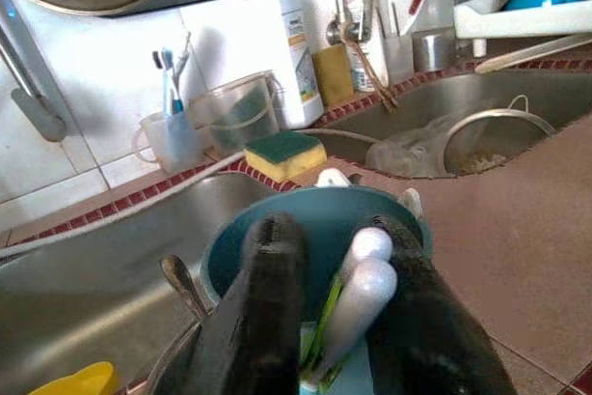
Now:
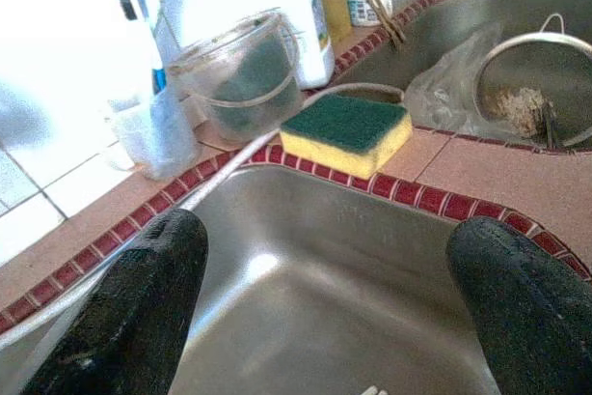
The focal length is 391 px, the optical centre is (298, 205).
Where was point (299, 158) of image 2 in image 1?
[253, 169]
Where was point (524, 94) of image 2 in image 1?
[496, 159]
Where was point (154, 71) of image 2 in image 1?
[173, 101]
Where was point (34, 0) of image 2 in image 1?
[119, 55]
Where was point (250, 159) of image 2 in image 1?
[228, 167]
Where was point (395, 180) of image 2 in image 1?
[295, 184]
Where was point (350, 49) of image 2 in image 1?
[342, 106]
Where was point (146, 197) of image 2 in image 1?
[157, 181]
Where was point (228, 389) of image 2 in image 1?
[175, 327]
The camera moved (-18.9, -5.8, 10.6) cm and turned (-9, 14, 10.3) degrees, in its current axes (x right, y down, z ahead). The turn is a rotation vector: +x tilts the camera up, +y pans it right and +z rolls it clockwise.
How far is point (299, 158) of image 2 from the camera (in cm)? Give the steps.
In image 1: (253, 169)
Lens distortion: small
Corrected for the turn = (253, 169) rotated by (9, -14, -10.3) degrees = (137, 120)
Disparity in x = 137 − 299 = -162 px
Pixels from centre = 137 − 298 = -161 px
Depth = (focal length × move right − pixels from centre × move ahead) ÷ disparity = (391 × (-18.9) − (-161) × 10.6) ÷ (-162) = (-7389.9 − (-1706.6)) ÷ (-162) = -5683.3 ÷ (-162) = 35.1 cm
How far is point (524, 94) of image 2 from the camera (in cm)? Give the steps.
In image 1: (496, 159)
Lens distortion: small
Corrected for the turn = (496, 159) rotated by (9, -14, -10.3) degrees = (377, 77)
Disparity in x = 377 − 524 = -147 px
Pixels from centre = 377 − 298 = 79 px
Depth = (focal length × move right − pixels from centre × move ahead) ÷ disparity = (391 × (-18.9) − 79 × 10.6) ÷ (-147) = (-7389.9 − 837.4) ÷ (-147) = -8227.3 ÷ (-147) = 56.0 cm
